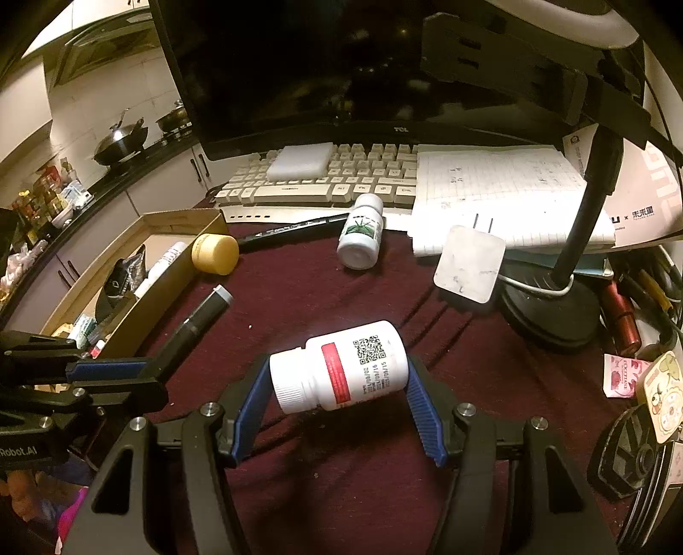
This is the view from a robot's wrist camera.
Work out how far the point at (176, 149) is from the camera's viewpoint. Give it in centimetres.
Approximately 89.7 cm.
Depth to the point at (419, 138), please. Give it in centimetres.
It's 30.2 cm away.
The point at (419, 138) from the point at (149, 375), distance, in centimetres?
approx 38.0 cm
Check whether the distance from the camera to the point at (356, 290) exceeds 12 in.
No.
